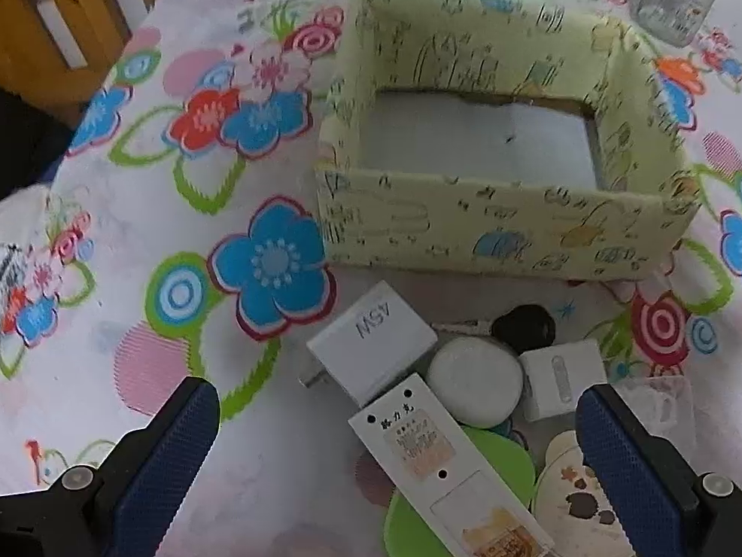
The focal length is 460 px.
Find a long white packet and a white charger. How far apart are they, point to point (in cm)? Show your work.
Long white packet: at (451, 486), depth ~ 20.4 cm
White charger: at (372, 340), depth ~ 23.9 cm
Offset across the image ~ 7.9 cm
Depth offset = 23.9 - 20.4 = 3.5 cm
Total distance = sqrt(offset across the image**2 + depth offset**2) = sqrt(7.9**2 + 3.5**2) = 8.6 cm
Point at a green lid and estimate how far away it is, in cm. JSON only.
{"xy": [418, 540], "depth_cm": 21.0}
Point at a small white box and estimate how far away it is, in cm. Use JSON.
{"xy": [563, 375], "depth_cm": 23.4}
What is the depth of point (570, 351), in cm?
24.0
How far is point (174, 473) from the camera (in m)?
0.082
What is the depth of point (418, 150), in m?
0.316
